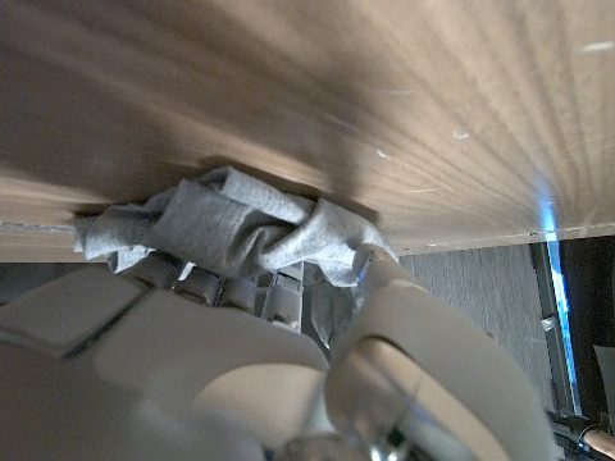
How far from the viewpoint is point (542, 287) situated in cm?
171.8

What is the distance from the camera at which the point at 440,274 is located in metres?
1.946

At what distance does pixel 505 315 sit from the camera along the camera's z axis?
176.3cm

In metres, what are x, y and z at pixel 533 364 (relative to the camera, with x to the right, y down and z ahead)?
(1.152, 0.648, 1.683)

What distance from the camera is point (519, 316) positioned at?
1738mm

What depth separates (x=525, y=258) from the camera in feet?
5.798

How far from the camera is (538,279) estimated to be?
1727 millimetres

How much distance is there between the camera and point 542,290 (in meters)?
1.715

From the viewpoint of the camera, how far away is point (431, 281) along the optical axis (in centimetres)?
196.3

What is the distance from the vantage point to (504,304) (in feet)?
5.825
